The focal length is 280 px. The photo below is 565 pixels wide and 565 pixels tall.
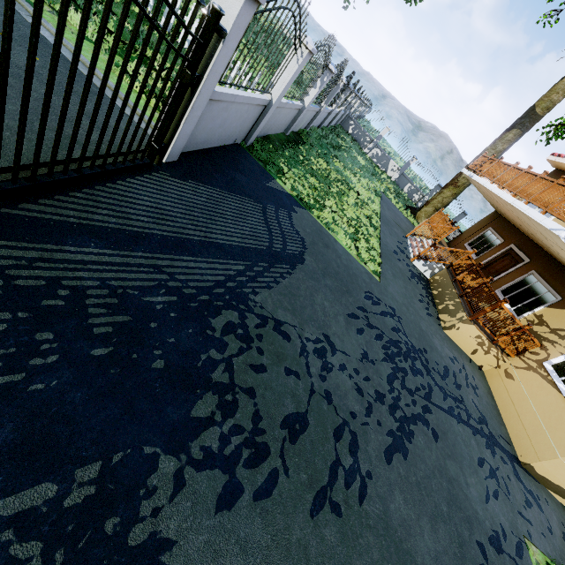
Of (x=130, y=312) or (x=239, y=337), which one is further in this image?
(x=239, y=337)

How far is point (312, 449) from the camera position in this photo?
3.16 m

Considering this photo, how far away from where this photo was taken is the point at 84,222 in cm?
298

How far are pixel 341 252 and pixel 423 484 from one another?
488 cm

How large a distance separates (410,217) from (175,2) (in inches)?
730

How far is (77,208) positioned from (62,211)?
0.15m

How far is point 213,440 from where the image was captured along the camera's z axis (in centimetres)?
253

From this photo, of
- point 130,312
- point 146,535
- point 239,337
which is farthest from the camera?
point 239,337

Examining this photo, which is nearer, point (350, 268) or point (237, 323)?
point (237, 323)

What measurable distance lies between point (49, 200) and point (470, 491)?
717 centimetres

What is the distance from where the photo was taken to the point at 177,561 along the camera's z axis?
6.31ft

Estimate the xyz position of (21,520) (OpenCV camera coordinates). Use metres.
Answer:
(-1.49, 1.36, 1.61)

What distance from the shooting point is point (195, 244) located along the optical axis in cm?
389

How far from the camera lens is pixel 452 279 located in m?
10.6

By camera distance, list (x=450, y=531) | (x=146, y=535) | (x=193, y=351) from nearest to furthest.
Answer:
1. (x=146, y=535)
2. (x=193, y=351)
3. (x=450, y=531)

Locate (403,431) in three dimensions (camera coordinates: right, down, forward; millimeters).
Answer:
(1917, 2349, 4461)

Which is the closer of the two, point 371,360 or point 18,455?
point 18,455

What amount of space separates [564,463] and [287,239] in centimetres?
789

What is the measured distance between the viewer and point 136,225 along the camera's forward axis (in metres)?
3.41

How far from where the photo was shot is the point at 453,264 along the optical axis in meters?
11.2

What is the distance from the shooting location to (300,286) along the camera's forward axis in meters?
5.00

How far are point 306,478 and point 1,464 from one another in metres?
2.46

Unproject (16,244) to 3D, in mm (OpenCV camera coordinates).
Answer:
(-2293, -331, 2434)
